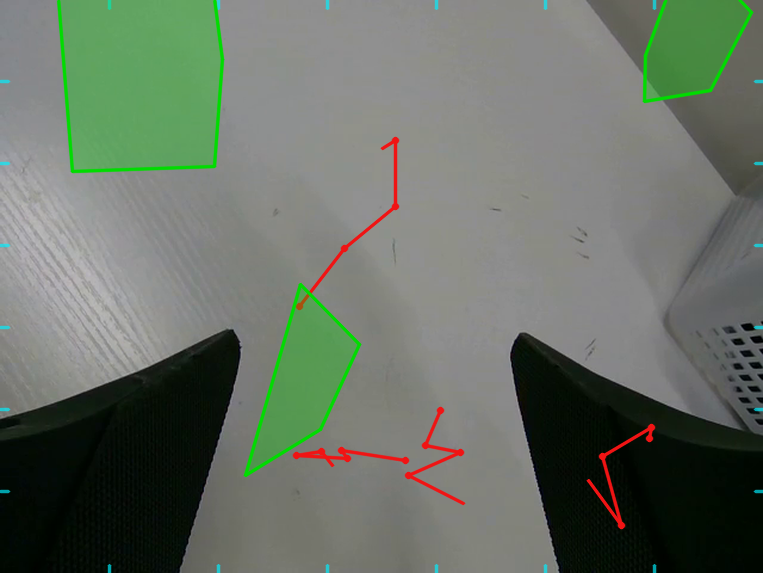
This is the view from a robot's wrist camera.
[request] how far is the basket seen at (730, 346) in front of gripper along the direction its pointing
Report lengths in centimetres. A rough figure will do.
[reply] 10cm.
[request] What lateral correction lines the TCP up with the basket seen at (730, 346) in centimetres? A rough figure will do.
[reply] 25cm to the right.
